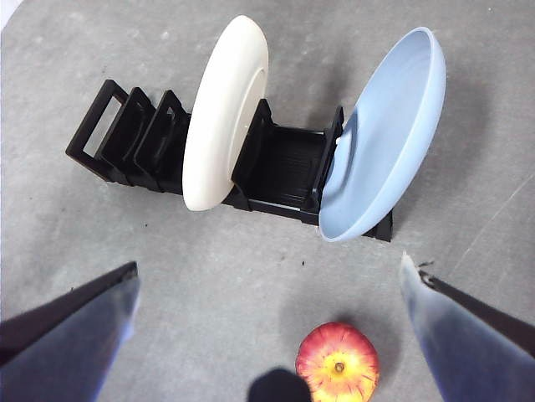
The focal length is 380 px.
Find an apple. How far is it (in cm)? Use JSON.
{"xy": [337, 362], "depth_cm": 30.8}
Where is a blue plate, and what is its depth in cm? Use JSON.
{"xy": [385, 140], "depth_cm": 35.6}
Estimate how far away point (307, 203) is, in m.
0.415
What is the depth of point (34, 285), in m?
0.495
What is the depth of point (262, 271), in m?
0.420
